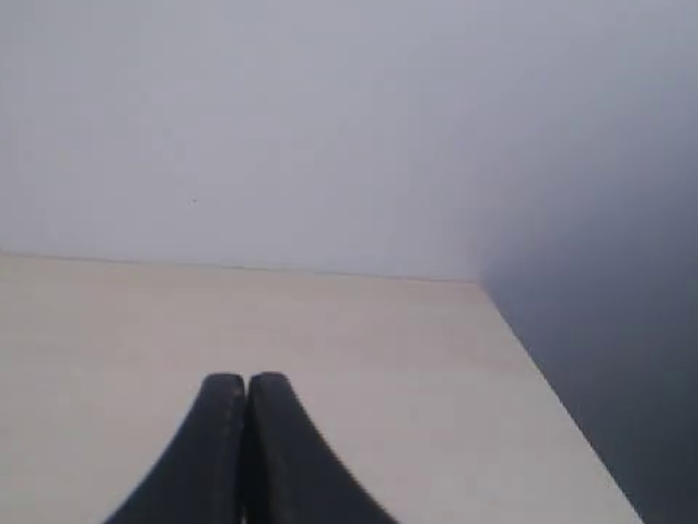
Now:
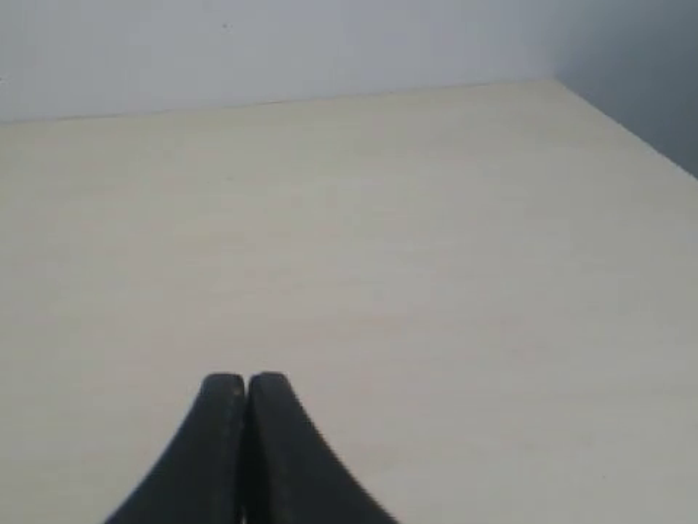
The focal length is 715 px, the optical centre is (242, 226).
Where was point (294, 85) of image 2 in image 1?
[250, 260]
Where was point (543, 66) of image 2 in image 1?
[471, 275]
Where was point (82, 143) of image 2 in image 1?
[47, 296]
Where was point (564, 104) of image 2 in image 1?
[483, 319]
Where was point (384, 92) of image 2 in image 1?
[330, 276]
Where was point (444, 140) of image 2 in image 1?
[373, 346]
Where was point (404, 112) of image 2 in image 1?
[344, 306]
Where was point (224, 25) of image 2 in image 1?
[195, 205]
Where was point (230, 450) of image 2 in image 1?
on the gripper
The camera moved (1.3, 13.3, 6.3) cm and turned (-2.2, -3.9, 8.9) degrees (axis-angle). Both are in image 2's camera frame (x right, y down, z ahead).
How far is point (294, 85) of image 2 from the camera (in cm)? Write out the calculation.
Match in image 1: (250, 260)
Lens distortion: small
Without the rotation = (250, 260) rotated by (2.2, 3.9, -8.9) degrees = (302, 227)
Disparity in y = 227 - 85 = 142 px
Pixels from centre = 227 - 226 = 1 px
Depth = (focal length * move down - pixels from centre * move ahead) / disparity = (715 * 13.3 - 1 * 6.3) / 142 = (9509.5 - 6.3) / 142 = 9503.2 / 142 = 66.9 cm
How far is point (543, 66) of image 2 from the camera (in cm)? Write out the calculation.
Match in image 1: (471, 275)
Lens distortion: small
Without the rotation = (471, 275) rotated by (2.2, 3.9, -8.9) degrees = (528, 208)
Disparity in y = 208 - 66 = 142 px
Pixels from centre = 208 - 226 = -18 px
Depth = (focal length * move down - pixels from centre * move ahead) / disparity = (715 * 13.3 - (-18) * 6.3) / 142 = (9509.5 - (-113.4)) / 142 = 9622.9 / 142 = 67.8 cm
